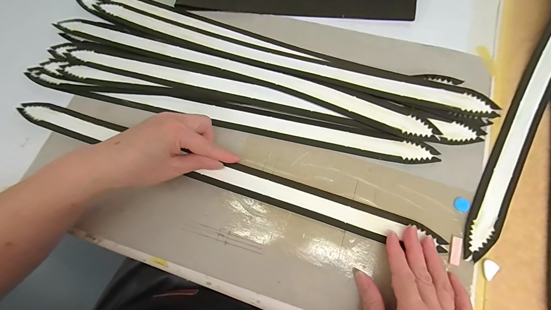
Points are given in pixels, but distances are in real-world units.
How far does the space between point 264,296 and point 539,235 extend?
309 mm

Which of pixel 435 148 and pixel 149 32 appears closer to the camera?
pixel 435 148

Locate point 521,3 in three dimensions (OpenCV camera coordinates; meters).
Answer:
(0.353, -0.218, 0.363)

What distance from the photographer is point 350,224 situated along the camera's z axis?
289 millimetres

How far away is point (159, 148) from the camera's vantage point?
0.804 feet

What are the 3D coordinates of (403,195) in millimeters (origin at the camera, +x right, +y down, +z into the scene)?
(150, 48, 297)

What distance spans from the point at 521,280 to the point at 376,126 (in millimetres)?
220

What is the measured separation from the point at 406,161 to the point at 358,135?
6.4 cm

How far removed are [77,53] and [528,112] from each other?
61.2cm

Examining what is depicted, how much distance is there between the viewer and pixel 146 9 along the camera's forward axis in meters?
0.399

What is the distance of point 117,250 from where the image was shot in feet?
0.982

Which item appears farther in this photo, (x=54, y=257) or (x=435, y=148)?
(x=54, y=257)

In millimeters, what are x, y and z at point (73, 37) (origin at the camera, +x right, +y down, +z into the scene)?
(-304, -177, 381)

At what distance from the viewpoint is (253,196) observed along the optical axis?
1.001 ft

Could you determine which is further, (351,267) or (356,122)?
(356,122)

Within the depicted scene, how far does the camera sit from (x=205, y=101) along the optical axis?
345 mm

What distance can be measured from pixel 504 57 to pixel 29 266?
24.69 inches

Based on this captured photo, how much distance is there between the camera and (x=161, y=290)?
1.353ft

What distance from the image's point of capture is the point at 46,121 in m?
0.346

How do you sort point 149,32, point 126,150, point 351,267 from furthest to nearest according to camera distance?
point 149,32, point 351,267, point 126,150

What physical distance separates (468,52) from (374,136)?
0.193 m

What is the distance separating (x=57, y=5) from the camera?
22.69 inches

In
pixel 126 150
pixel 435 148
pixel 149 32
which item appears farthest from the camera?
pixel 149 32
